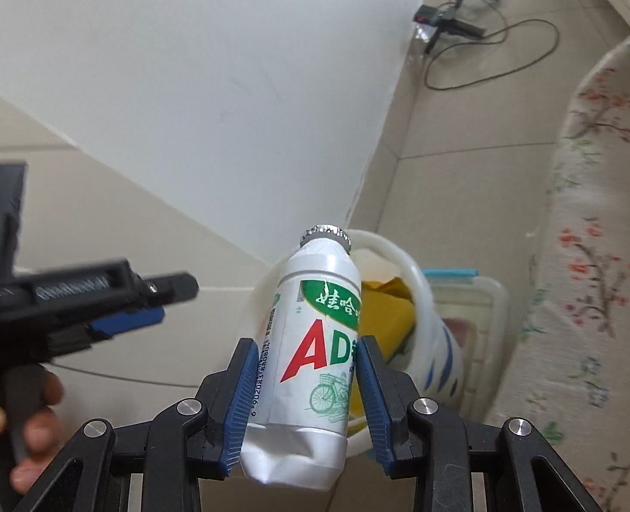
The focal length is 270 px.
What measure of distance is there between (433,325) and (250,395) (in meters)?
0.13

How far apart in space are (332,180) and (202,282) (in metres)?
0.36

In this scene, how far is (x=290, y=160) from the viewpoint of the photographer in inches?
19.63

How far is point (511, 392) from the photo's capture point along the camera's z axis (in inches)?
3.90

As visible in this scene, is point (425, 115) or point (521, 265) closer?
point (521, 265)

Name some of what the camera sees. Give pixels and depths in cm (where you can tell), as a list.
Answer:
- clear plastic box (472, 306)
- bin (393, 249): 20.6 cm
- white AD drink bottle (316, 357): 10.2 cm

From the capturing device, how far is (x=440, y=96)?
680mm

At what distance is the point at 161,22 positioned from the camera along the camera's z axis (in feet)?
1.02

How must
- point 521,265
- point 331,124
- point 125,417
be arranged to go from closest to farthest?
point 125,417, point 521,265, point 331,124

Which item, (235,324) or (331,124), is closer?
(235,324)

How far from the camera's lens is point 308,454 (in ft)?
0.27

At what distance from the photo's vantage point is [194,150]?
38.3cm

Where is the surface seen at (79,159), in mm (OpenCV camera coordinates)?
(-228, -93, 203)

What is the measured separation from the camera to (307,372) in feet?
0.33

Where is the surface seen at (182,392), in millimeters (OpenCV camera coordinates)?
(-145, 151, 272)

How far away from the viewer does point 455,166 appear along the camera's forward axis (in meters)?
0.56

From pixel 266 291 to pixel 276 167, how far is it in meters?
0.27

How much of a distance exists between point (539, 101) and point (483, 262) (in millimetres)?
424
